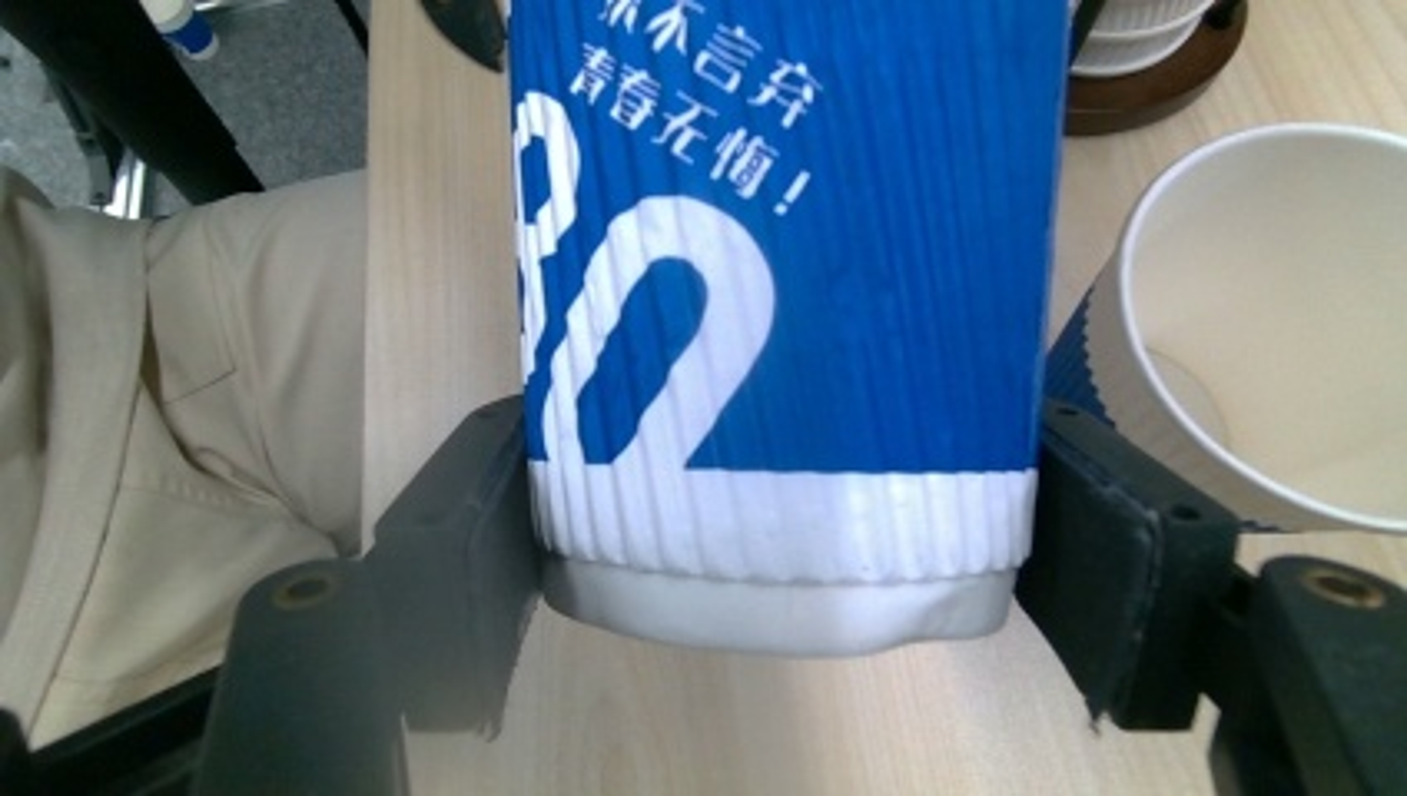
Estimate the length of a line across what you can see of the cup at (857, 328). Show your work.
True size ≈ 5.2 cm
Edges: (522, 328), (1046, 328)
Size in pixels = 1046 − 522 = 524 px
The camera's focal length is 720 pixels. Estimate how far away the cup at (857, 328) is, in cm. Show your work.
Depth = focal length × true size / size in pixels = 720 × 5.2 / 524 = 7.1 cm
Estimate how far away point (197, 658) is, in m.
0.297
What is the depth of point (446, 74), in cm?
28.1
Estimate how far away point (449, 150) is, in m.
0.268
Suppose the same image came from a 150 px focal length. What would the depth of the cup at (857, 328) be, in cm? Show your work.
Depth = focal length × true size / size in pixels = 150 × 5.2 / 524 = 1.5 cm
